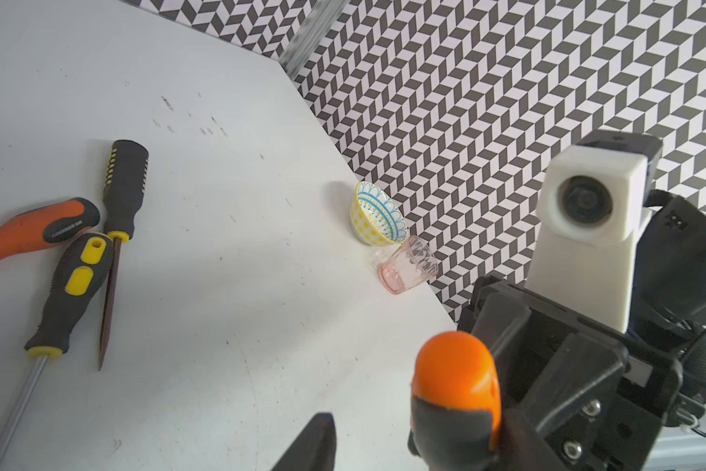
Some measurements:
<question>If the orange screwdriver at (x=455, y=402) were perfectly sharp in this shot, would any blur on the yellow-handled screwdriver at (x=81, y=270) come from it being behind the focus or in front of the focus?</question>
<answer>Behind the focus.</answer>
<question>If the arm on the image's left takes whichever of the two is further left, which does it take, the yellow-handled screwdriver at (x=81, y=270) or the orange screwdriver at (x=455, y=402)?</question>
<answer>The yellow-handled screwdriver.</answer>
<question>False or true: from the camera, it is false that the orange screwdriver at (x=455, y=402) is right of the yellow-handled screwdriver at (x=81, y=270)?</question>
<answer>False.</answer>
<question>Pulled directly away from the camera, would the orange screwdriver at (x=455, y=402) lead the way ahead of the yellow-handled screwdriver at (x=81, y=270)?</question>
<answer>No.</answer>
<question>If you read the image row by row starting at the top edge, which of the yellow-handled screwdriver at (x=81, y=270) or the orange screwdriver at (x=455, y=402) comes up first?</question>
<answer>The yellow-handled screwdriver.</answer>
